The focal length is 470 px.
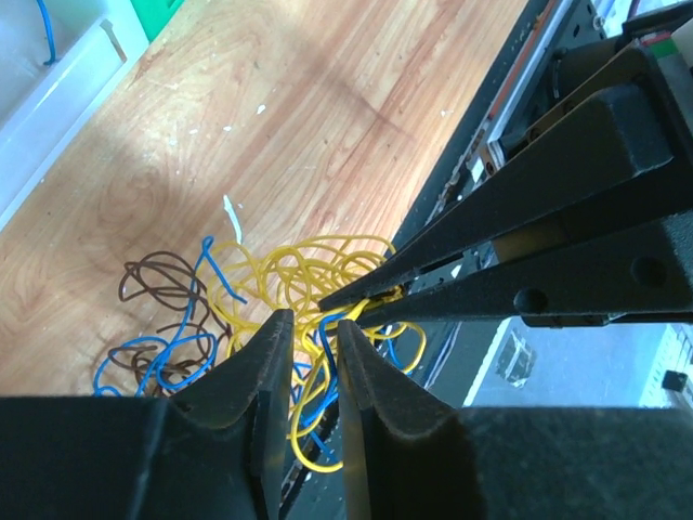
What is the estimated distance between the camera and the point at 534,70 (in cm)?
44.7

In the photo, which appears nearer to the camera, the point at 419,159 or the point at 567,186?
the point at 567,186

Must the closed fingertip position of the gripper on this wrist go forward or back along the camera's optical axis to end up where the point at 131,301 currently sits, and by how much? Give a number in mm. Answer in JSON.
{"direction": "forward", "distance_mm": 95}

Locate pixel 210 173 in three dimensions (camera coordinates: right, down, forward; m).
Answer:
(-0.079, -0.050, 0.266)

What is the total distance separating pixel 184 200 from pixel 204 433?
0.235 metres

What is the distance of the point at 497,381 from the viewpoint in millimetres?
447

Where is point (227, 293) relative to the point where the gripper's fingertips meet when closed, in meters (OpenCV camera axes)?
(-0.060, 0.000, 0.127)

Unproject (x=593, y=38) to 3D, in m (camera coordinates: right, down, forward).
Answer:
(0.258, -0.231, 0.504)

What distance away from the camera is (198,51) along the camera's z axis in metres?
0.258

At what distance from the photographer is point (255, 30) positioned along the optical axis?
0.278 metres

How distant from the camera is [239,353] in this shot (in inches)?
4.13

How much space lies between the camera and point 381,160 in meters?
0.345

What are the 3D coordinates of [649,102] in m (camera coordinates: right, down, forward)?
(0.069, -0.036, 0.111)

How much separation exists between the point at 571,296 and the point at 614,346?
1.784 feet

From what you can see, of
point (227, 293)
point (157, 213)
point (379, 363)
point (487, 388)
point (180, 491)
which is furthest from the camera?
point (487, 388)

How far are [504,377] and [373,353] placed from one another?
0.384 m

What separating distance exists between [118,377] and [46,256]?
0.074 m

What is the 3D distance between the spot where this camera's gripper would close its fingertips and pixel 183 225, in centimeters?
14.2

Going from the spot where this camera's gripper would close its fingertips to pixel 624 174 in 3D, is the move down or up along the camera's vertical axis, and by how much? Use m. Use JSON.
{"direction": "up", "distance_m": 0.039}

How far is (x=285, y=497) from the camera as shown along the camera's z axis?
0.328m

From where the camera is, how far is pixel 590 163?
11.6cm

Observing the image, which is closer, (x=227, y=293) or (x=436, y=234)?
(x=436, y=234)

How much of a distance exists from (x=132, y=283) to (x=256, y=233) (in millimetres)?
78

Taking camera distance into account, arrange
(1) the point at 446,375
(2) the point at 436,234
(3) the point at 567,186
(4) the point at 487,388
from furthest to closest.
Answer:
(4) the point at 487,388 → (1) the point at 446,375 → (2) the point at 436,234 → (3) the point at 567,186

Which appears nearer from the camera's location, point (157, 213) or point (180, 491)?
point (180, 491)

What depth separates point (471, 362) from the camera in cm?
42.0

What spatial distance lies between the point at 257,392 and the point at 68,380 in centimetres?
19.6
